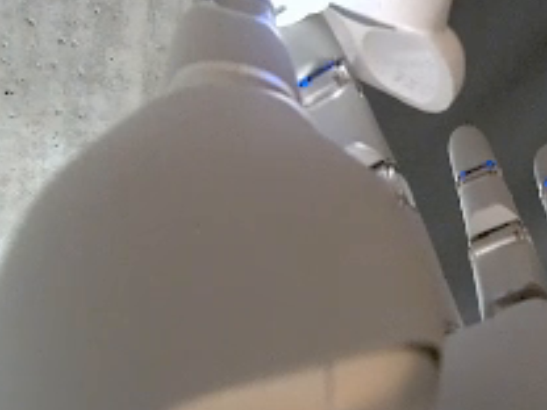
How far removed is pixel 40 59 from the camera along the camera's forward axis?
0.834m

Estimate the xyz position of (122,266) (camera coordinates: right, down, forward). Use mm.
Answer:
(-11, 4, 51)

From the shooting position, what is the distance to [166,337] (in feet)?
0.157

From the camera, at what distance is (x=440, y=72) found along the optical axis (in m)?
0.124

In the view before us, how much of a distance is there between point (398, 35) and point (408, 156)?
664mm

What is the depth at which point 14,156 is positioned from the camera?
874mm

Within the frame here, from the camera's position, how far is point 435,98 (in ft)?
0.431

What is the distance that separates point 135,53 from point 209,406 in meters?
0.879

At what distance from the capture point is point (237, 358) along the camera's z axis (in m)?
0.046

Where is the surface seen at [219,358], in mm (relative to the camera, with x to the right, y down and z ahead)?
(-3, 10, 46)

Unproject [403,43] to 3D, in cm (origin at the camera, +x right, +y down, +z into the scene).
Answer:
(2.8, -3.2, 12.1)

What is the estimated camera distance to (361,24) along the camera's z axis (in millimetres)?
123

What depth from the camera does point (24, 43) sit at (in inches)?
32.25

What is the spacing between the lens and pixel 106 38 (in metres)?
0.858
